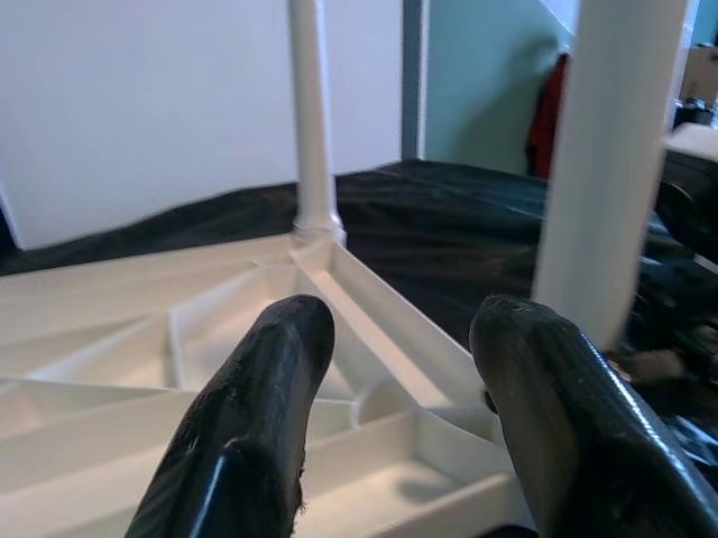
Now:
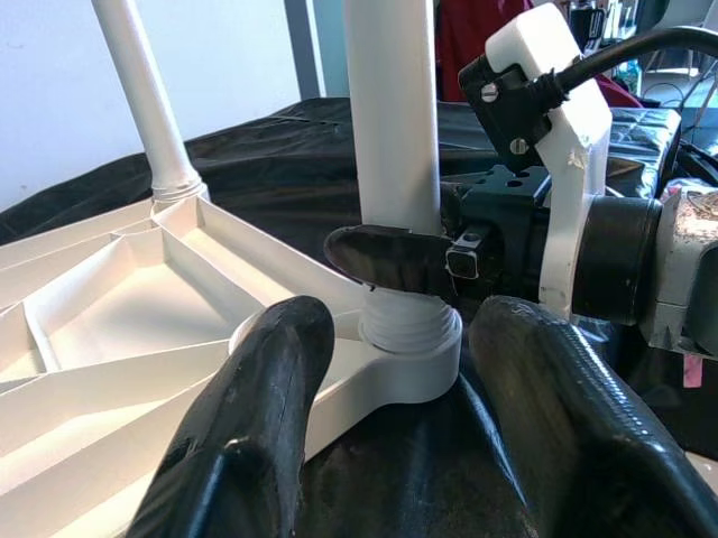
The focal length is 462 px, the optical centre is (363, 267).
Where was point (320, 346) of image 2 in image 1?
on the gripper
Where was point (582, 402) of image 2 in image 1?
on the gripper
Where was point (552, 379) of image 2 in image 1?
on the gripper
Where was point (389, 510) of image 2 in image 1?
out of view
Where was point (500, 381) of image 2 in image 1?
on the gripper
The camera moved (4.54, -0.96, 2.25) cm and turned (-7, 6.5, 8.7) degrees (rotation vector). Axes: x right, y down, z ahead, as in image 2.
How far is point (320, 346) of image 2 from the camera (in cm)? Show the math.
Match in image 1: it moves with the camera, so can't triangulate
Depth by eye ≈ 9.2 cm
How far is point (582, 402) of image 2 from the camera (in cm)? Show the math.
Match in image 1: it moves with the camera, so can't triangulate
Depth by eye ≈ 6.2 cm
